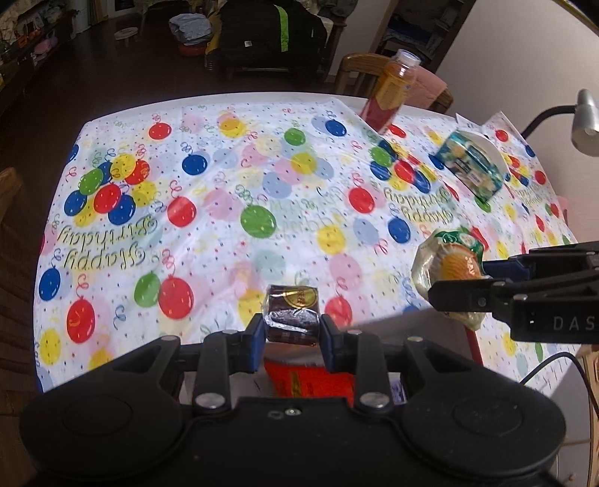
Query: Verify: width of the dark brown snack > 10 millimetres?
Result: yes
